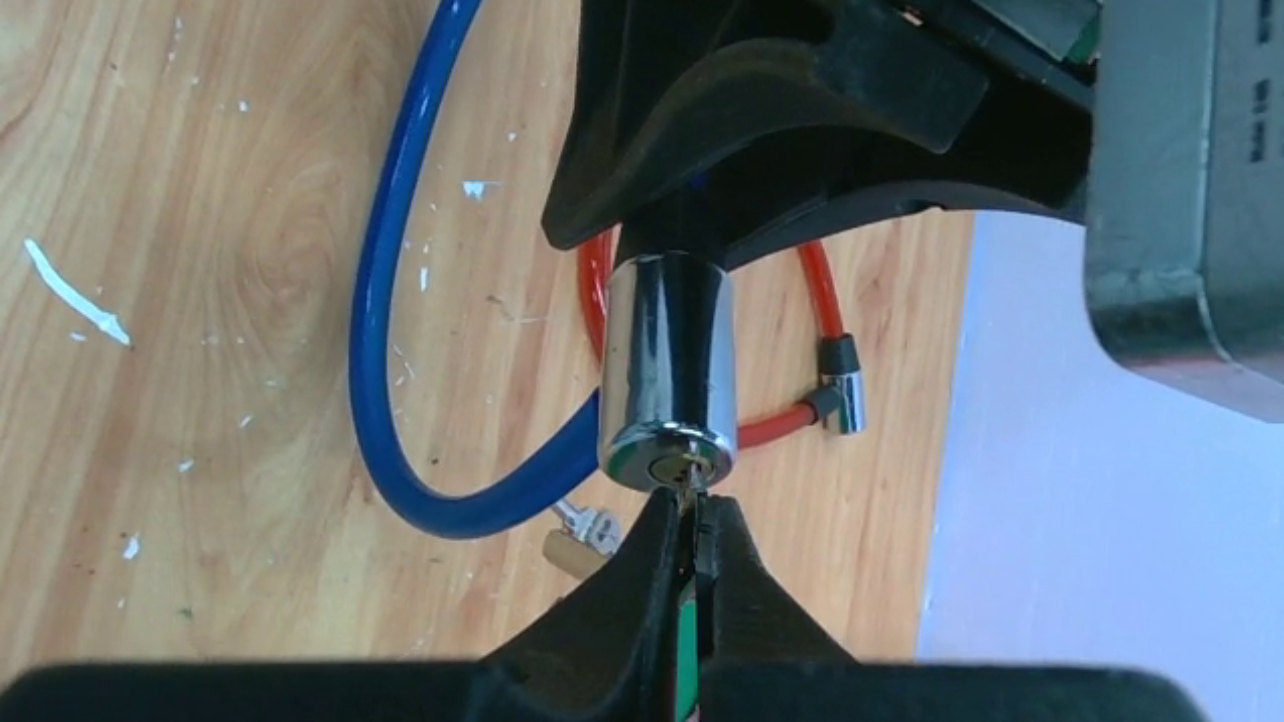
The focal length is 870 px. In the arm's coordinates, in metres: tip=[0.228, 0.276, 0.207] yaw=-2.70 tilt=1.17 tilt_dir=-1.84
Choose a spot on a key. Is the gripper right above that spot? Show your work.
Key: at (694, 499)
Where the gripper would land: (180, 433)
Offset right in the image ≈ -0.008 m (as if seen from straight overhead; perspective puts the point's pixel right of the landing spot)
Offset up in the image ≈ 0.005 m (as if seen from straight overhead; perspective puts the point's pixel below the landing spot)
Image right, in the arm's axes = (cos(yaw), sin(yaw)) = (cos(-2.70), sin(-2.70)) = (-0.904, -0.427)
Image up, in the arm's axes = (-sin(yaw), cos(yaw)) = (0.427, -0.904)
Move = offset right · image right + offset up · image up = -0.008 · (-0.904, -0.427) + 0.005 · (0.427, -0.904) = (0.009, -0.001) m
New position = tip + move = (0.228, 0.276) + (0.009, -0.001) = (0.237, 0.275) m
Distance to move = √(0.009² + (-0.001)²) = 0.009 m
Lined up (within 0.02 m)? 0.009 < 0.02, so yes
